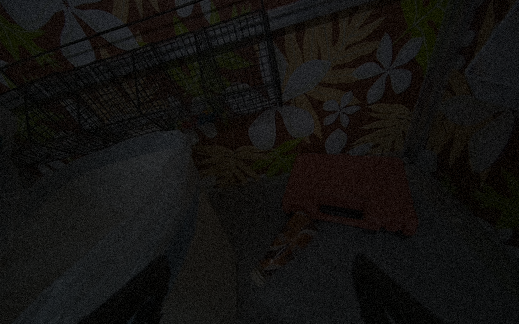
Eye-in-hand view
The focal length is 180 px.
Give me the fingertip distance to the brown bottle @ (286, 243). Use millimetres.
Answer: Around 297mm.
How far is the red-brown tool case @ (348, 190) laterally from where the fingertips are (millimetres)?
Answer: 207mm right.
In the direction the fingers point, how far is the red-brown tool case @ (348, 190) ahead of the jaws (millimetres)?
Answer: Around 279mm.
